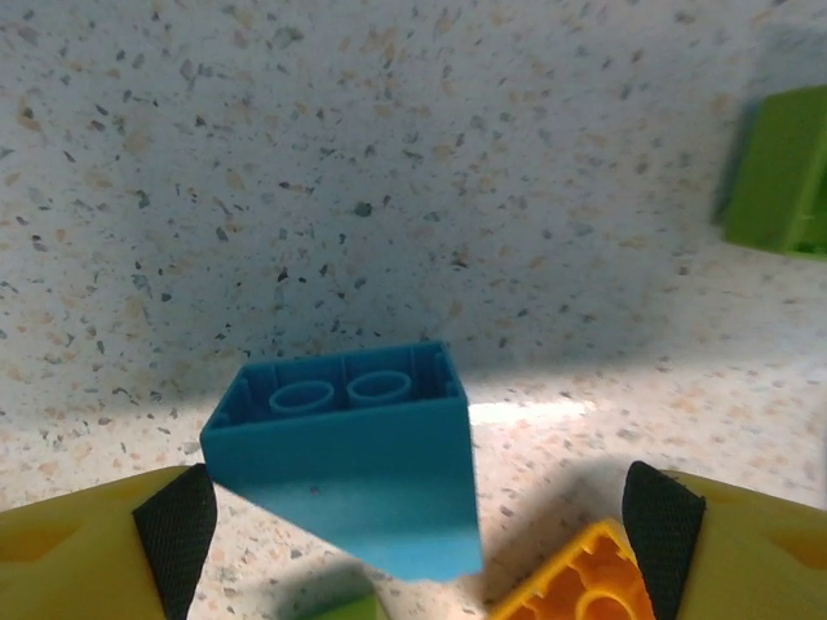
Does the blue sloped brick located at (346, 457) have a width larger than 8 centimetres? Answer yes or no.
no

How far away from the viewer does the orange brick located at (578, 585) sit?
12.4 centimetres

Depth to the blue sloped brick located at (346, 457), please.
9.0 centimetres

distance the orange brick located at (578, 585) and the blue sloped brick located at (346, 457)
7.6 centimetres

